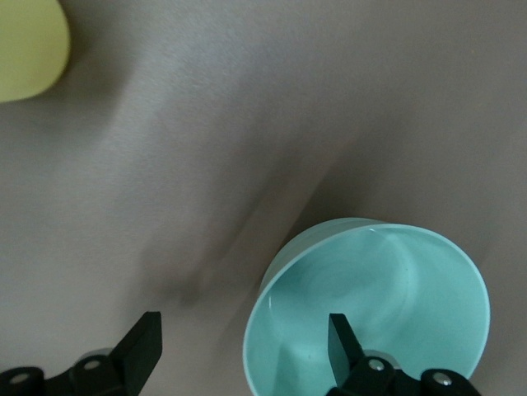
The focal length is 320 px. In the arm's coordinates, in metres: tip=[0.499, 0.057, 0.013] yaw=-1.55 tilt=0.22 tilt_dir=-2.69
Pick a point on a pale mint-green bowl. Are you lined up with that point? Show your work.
Pale mint-green bowl: at (408, 290)
Where the gripper would land: (246, 322)
Offset right in the picture ≈ 0.101 m
Offset up in the picture ≈ -0.004 m
Picture right, in the arm's axes = (cos(yaw), sin(yaw)) = (cos(-1.55), sin(-1.55)) = (0.021, -1.000)
Picture up, in the arm's axes = (-sin(yaw), cos(yaw)) = (1.000, 0.021)
Move = offset right * picture right + offset up * picture up = 0.101 * (0.021, -1.000) + (-0.004) * (1.000, 0.021) = (-0.002, -0.101) m
Goal = tip + move = (0.499, 0.057) + (-0.002, -0.101) = (0.497, -0.044) m
Distance to move = sqrt((-0.002)^2 + (-0.101)^2) = 0.101 m
Lined up (within 0.02 m)? 0.101 >= 0.02, so no
